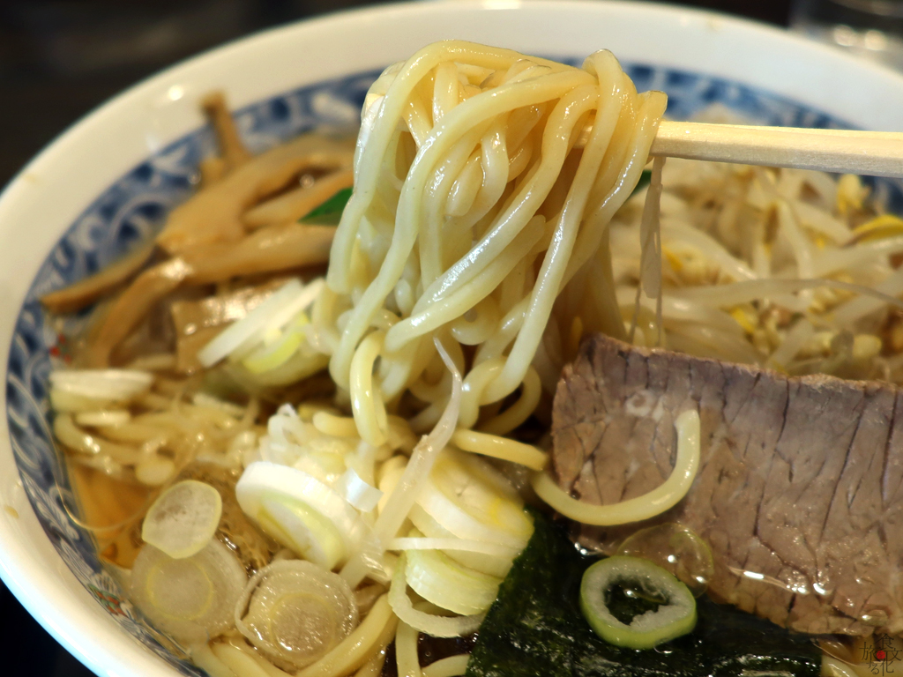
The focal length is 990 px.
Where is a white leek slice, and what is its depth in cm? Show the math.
Location: (302, 514)
Opposite edges: (242, 476), (365, 548)
Span in pixels = √((365 - 242)² + (548 - 476)²) = 143 px
Actual span ≈ 2.2 cm
Distance = focal length · actual span / span in pixels = 990 · 2.2 / 143 = 15.2 cm
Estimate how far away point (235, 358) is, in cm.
18.0
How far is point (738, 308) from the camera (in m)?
0.175
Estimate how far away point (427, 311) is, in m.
0.144
